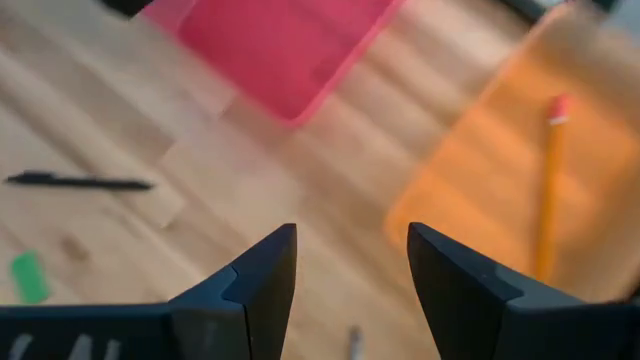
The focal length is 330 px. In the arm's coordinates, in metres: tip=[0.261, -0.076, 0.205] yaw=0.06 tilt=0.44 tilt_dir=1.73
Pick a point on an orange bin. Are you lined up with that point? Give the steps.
Orange bin: pixel (480, 190)
Where the gripper would land: (347, 215)
Gap right in the image ≈ 0.136 m
Gap up in the image ≈ 0.025 m
Image right, in the arm's axes = (cos(yaw), sin(yaw)) = (cos(0.06), sin(0.06)) = (0.998, 0.060)
Image up, in the arm's axes = (-sin(yaw), cos(yaw)) = (-0.060, 0.998)
Move = gap right × image right + gap up × image up = 0.136 × (0.998, 0.060) + 0.025 × (-0.060, 0.998) = (0.134, 0.033) m
New position = tip + move = (0.261, -0.076) + (0.134, 0.033) = (0.395, -0.043) m
Length of the move = √(0.134² + 0.033²) = 0.138 m
Lined up (within 0.02 m)? 0.138 ≥ 0.02, so no
